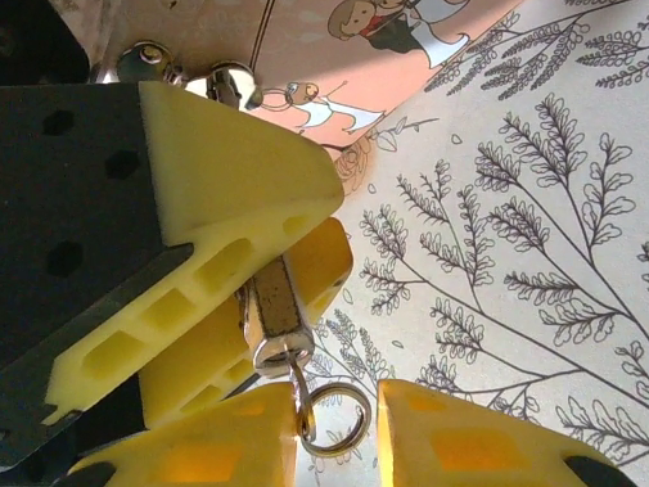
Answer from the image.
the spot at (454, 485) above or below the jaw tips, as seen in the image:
below
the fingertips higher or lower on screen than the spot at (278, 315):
lower
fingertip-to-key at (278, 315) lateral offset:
left by 1.1 centimeters
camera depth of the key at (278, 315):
9.2 centimeters
